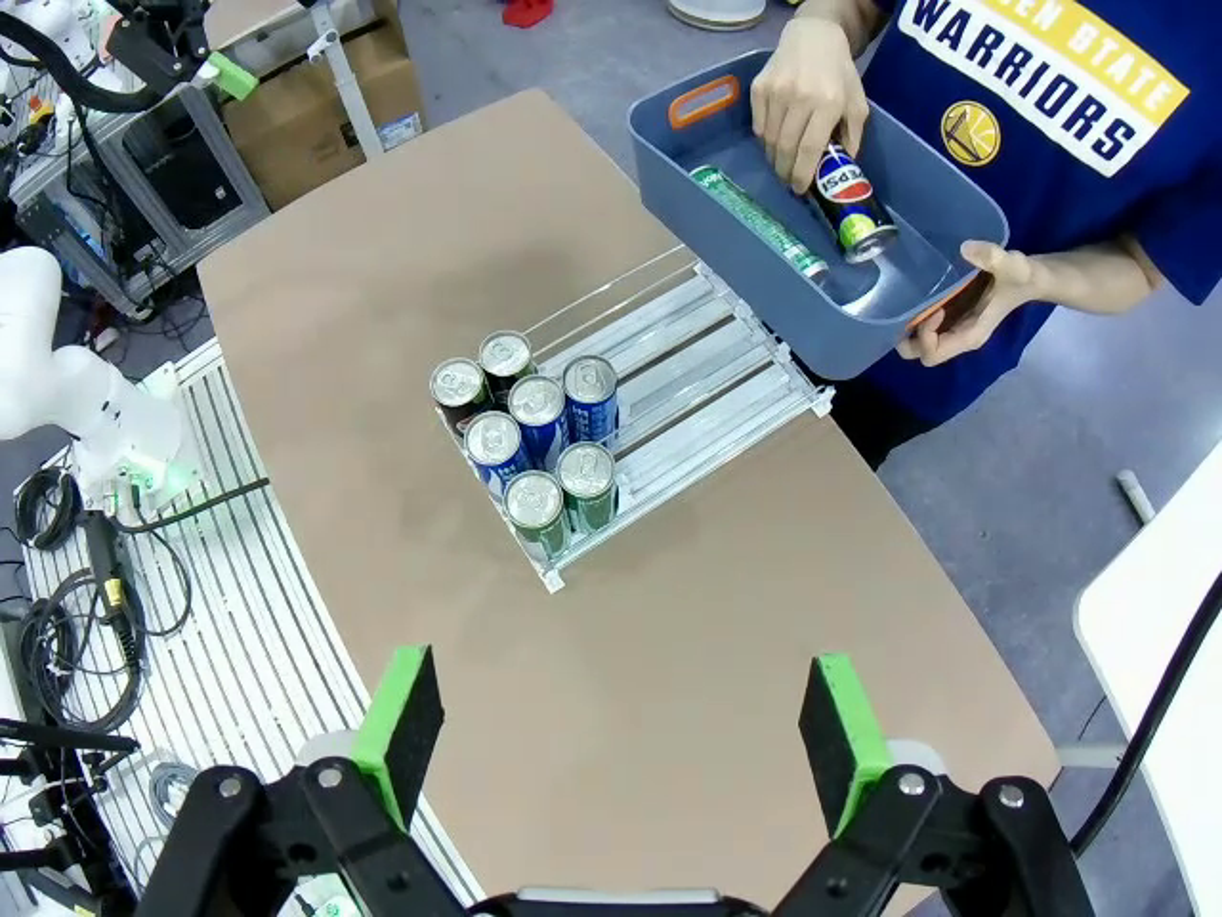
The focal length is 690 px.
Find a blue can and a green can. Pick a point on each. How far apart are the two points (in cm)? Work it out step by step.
Blue can: at (493, 438), depth ≈ 60.6 cm
Green can: at (587, 467), depth ≈ 59.8 cm
Gap in the image plane ≈ 8.8 cm
Depth gap = 60.6 − 59.8 = 0.8 cm
Straight-line distance = √(gap in the image plane² + depth gap²) = √(8.8² + 0.8²) = 8.8 cm
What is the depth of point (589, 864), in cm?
60.9
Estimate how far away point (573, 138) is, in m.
0.92
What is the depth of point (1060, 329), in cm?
184.7
